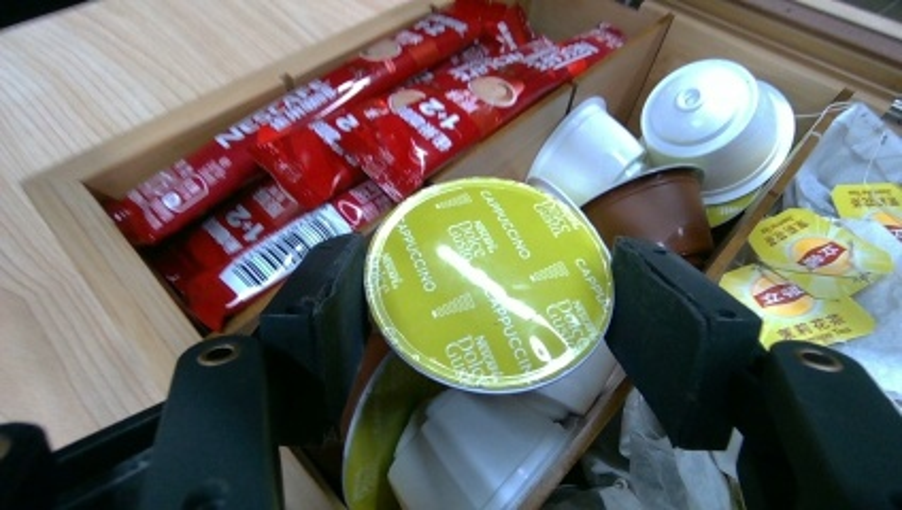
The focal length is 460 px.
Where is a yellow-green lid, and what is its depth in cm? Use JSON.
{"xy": [490, 281], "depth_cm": 8.6}
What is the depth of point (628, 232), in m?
0.146
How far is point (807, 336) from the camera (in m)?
0.123
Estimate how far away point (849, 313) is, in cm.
12.4
